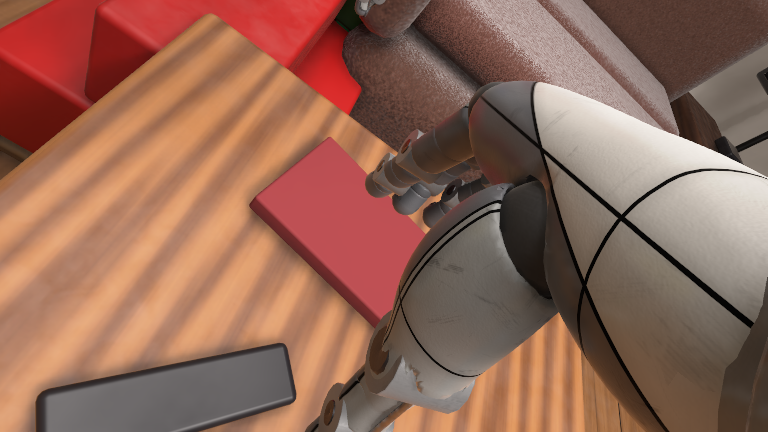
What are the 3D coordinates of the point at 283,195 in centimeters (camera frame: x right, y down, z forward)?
(-11.7, -2.4, 50.5)

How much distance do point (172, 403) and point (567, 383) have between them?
586 mm

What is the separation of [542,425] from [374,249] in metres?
0.357

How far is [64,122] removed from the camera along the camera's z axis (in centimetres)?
68.6

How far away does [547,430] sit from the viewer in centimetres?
62.1

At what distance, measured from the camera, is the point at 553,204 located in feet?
0.257

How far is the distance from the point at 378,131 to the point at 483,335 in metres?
1.073

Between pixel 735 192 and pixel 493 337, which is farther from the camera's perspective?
pixel 493 337

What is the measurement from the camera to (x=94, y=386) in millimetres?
334

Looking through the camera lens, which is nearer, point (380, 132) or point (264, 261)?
point (264, 261)

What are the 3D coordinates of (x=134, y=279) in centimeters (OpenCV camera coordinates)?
(-22.9, 5.8, 39.9)

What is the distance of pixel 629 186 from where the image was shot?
6.7cm

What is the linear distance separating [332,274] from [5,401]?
0.292 meters

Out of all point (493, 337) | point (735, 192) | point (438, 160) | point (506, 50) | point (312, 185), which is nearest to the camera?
point (735, 192)

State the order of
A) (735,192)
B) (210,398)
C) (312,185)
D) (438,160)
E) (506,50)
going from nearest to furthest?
(735,192) < (438,160) < (210,398) < (312,185) < (506,50)

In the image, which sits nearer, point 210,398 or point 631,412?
point 631,412

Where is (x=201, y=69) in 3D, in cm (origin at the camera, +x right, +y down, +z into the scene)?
(-23.1, -18.5, 55.0)

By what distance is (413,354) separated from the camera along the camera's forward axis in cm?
10.2

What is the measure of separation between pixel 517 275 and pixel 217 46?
0.606 metres

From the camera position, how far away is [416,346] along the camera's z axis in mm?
100

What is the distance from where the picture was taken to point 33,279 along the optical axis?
1.168 feet

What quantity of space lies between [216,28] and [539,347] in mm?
675

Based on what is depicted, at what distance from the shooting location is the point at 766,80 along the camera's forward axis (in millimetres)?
2198
